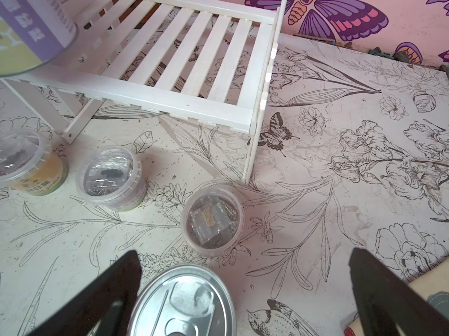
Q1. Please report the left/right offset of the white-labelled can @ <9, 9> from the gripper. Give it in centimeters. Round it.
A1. Approximately 15 centimeters left.

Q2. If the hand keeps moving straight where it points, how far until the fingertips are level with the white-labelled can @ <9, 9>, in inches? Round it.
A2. 4 inches in the pointing direction.

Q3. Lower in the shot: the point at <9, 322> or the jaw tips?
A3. In the shot, the point at <9, 322> appears lower than the jaw tips.

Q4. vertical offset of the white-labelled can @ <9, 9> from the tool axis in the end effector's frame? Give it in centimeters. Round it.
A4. It's 9 centimeters up.

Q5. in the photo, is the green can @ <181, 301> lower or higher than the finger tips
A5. In the photo, the green can @ <181, 301> appears lower than the finger tips.

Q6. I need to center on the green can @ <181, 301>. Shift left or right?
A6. That's left.

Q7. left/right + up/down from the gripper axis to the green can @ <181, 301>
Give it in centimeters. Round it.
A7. Go 5 centimeters left and 8 centimeters down.

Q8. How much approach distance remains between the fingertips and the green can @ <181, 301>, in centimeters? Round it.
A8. About 3 centimeters, forward only.

